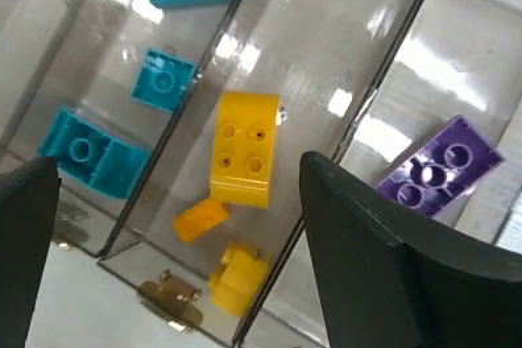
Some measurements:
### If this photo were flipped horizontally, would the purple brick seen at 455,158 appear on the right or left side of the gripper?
Left

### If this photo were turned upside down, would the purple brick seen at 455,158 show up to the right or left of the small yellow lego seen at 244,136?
Left

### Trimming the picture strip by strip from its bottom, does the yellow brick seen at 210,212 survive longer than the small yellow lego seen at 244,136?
No

